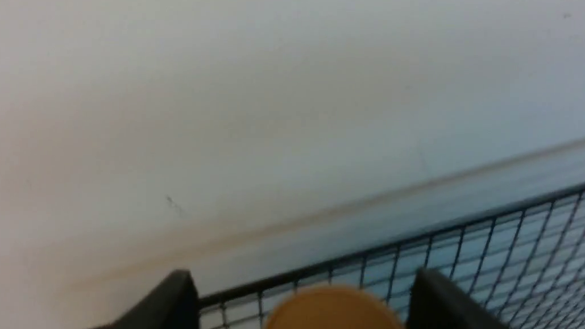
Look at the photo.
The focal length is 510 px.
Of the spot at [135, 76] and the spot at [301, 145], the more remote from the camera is the spot at [301, 145].
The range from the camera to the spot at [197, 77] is 6.7 inches.
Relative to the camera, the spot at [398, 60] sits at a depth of 7.7 inches.
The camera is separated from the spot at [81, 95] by 6.3 inches.
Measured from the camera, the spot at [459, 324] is 3.5 inches away.
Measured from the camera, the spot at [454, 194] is 10.7 inches away.
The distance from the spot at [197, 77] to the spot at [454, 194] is 6.3 inches.
